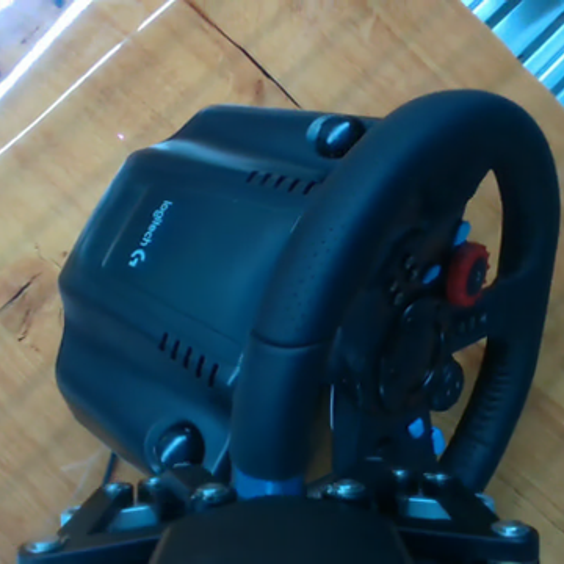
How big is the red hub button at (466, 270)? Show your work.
Actual size ≈ 3.4 cm
Endpoints: (458, 305), (474, 243)
Apparent size = √((474 - 458)² + (305 - 243)²) = 64 px
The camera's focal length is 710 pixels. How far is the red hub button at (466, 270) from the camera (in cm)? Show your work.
Depth = focal length · actual size / apparent size = 710 · 3.4 / 64 = 37.7 cm
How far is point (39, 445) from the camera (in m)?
0.491
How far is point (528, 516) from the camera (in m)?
0.553
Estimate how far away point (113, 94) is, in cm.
52.8
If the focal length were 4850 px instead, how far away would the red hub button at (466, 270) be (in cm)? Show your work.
Depth = focal length · actual size / apparent size = 4850 · 3.4 / 64 = 257.7 cm
